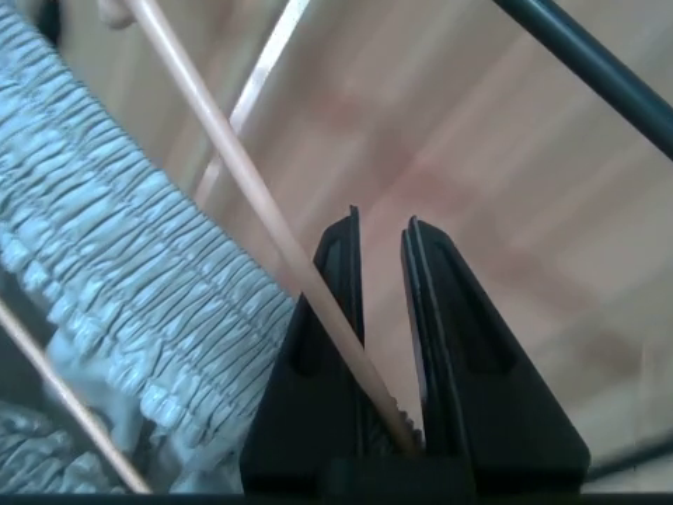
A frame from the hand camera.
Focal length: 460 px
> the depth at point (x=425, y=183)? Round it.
approx. 27 in
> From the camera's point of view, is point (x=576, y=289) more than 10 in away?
yep
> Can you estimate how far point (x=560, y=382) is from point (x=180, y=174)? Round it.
approx. 32 in
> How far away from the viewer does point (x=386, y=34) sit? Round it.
approx. 23 in
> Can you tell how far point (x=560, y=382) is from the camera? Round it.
approx. 33 in
